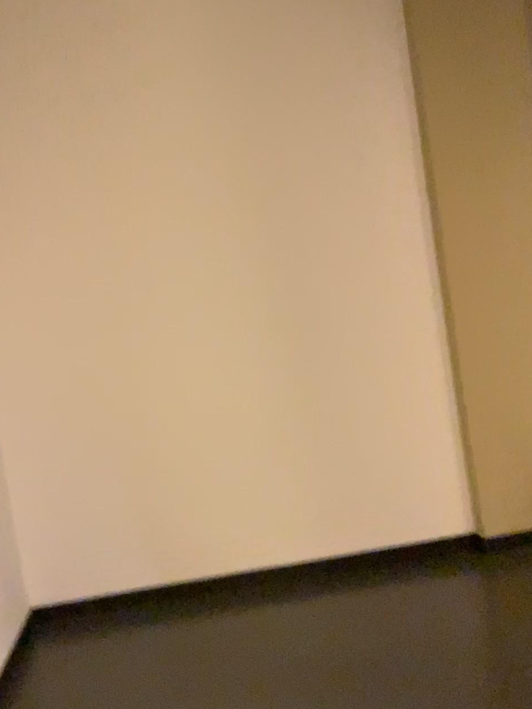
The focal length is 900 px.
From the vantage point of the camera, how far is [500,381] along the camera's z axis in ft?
14.8

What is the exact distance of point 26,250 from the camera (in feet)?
14.4

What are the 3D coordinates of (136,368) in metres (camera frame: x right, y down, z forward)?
(-0.64, 0.07, 4.46)

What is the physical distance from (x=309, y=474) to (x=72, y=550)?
4.10ft

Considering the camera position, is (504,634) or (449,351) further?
(449,351)

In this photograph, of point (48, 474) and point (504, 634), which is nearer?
point (504, 634)

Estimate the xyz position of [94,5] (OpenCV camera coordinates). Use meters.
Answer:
(-0.83, -1.69, 4.38)

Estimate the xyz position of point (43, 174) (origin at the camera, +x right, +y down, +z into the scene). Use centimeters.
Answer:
(-109, -88, 438)

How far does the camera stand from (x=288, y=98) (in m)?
4.49

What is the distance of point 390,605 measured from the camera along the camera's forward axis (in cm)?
416

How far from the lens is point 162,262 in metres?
4.46

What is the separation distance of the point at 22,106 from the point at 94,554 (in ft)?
7.34

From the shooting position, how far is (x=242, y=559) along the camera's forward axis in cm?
457

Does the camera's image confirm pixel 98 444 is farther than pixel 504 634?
Yes

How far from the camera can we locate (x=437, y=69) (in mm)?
4448

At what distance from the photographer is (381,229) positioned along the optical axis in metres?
4.56

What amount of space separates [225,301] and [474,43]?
171 centimetres

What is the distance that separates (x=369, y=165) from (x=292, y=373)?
109cm

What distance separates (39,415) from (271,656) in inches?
64.5

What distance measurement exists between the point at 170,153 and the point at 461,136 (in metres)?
1.42

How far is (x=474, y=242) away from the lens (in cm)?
447
